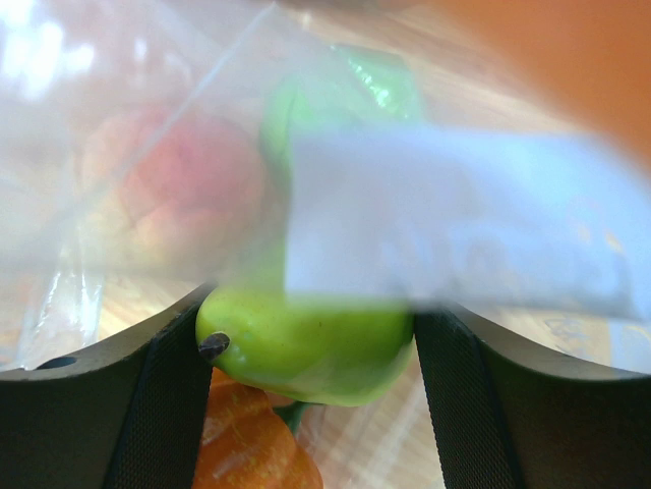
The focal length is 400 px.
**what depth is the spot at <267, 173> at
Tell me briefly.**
About 20 cm from the camera.

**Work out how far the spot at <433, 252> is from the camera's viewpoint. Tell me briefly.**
Approximately 18 cm.

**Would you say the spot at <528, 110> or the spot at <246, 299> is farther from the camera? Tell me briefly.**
Looks like the spot at <528, 110>.

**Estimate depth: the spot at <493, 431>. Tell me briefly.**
The depth is 8 cm.

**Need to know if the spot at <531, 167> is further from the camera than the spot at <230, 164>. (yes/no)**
No

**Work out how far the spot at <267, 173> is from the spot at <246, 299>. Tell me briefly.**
Somewhere around 11 cm.

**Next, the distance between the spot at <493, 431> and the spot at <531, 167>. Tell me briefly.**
It's about 14 cm.

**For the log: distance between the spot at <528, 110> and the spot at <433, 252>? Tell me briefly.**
Best guess: 8 cm.

